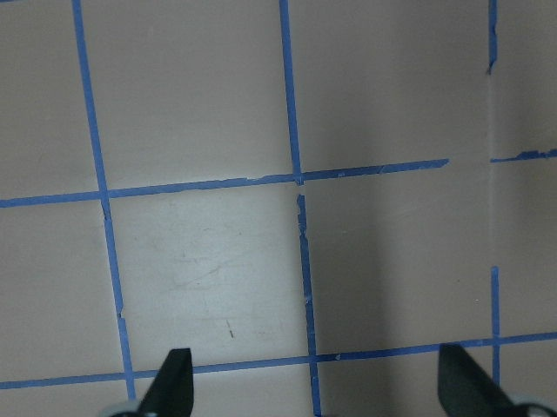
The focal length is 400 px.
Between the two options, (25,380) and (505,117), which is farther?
(25,380)

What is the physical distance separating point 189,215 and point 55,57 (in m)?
0.244

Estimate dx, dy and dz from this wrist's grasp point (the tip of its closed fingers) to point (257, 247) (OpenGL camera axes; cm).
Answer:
(-4.3, 1.1, -35.1)

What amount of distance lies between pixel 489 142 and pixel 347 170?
6.99 inches

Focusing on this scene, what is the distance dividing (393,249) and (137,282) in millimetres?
330

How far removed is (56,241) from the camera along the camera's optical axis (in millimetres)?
507

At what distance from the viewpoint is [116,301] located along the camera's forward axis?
1.700 feet

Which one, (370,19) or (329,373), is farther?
(329,373)

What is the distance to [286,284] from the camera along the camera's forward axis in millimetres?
518

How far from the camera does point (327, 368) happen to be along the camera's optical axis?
534 millimetres

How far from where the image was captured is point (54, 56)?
477 mm

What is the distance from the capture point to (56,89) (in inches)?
18.98

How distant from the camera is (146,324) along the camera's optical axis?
52.3cm

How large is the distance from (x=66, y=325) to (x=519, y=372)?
0.601 meters

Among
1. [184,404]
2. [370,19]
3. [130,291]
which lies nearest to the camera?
[184,404]

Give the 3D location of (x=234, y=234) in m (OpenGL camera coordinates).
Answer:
(-0.058, -0.030, -0.508)

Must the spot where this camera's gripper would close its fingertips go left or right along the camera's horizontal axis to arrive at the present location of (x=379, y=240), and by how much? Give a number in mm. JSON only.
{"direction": "right", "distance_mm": 112}

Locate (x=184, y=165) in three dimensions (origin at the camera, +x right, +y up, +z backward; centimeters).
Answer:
(-11.9, 5.5, -49.6)

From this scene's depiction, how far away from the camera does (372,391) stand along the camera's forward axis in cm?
53.9

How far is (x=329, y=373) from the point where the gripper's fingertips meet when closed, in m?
0.411

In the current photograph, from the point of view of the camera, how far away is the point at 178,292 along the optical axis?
51.8 centimetres

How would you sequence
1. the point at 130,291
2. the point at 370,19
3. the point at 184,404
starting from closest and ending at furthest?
1. the point at 184,404
2. the point at 370,19
3. the point at 130,291

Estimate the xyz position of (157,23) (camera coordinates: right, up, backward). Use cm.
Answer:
(-14.5, 21.9, -47.3)

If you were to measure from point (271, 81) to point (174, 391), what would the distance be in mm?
419

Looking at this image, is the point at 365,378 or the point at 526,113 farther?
the point at 365,378

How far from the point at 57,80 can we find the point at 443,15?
465mm

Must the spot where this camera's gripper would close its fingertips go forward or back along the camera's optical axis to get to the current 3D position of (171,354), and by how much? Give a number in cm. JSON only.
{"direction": "back", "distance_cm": 2.0}
